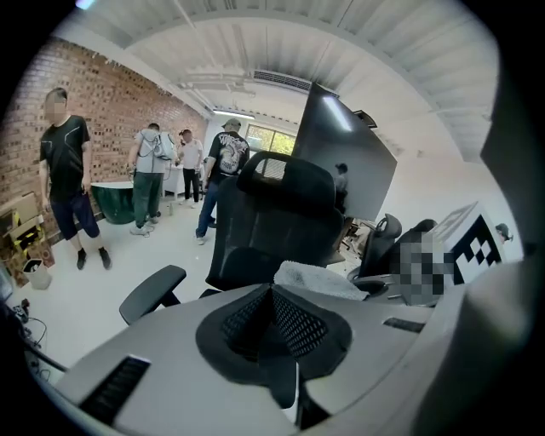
**Can you tell me whether the spot at (282, 133) or the spot at (277, 155) is closer to the camera?**
I'd say the spot at (277, 155).

**Checking: how far is the spot at (194, 220) from my camera right now? Use centimeters.**
I'd say 208.4 cm.

**Tell me which of the spot at (329, 188) and the spot at (297, 248) sits nearer to the lens.**
I'd say the spot at (329, 188).

**Which is at a greater distance from the camera, the spot at (261, 249) or the spot at (256, 176)?**
The spot at (261, 249) is further.

**The spot at (282, 133) and the spot at (194, 220): distance? Use centimeters.**
Looks like 310.2 cm.

**dist the spot at (329, 188) to the spot at (297, 248)? Use centimeters.**
roughly 25.7 cm

